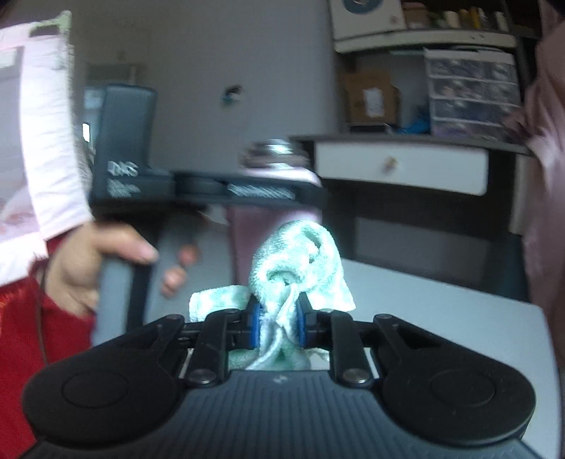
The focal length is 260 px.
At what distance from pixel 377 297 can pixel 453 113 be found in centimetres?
89.0

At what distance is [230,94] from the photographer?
1969 millimetres

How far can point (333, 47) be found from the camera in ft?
3.546

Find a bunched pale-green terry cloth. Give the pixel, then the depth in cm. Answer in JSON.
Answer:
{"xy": [300, 261], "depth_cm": 12.7}

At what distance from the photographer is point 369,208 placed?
1446mm

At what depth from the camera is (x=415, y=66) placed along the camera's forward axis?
101.6 cm

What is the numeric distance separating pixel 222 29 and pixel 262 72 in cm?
79.0

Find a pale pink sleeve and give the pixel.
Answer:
(46,141)

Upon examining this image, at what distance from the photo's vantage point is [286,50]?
151.2 centimetres

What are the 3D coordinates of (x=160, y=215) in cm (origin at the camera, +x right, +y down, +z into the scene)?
(-9.1, -1.6, 18.6)

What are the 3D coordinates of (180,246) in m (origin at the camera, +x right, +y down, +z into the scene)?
(-0.081, 0.007, 0.204)

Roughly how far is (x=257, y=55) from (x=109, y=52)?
8.830ft

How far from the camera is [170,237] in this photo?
19.7 cm

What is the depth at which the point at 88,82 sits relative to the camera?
8.994 feet

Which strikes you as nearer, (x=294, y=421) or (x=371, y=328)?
(x=294, y=421)

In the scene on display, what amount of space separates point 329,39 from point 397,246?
1334mm

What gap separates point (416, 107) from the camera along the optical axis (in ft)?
3.585

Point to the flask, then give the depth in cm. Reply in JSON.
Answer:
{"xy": [279, 166], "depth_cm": 23.5}

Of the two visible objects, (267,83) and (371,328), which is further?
(267,83)

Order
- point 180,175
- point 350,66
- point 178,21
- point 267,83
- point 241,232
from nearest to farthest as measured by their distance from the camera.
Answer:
point 180,175, point 241,232, point 350,66, point 267,83, point 178,21

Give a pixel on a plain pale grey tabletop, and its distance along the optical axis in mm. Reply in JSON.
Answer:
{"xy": [441, 304], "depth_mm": 317}
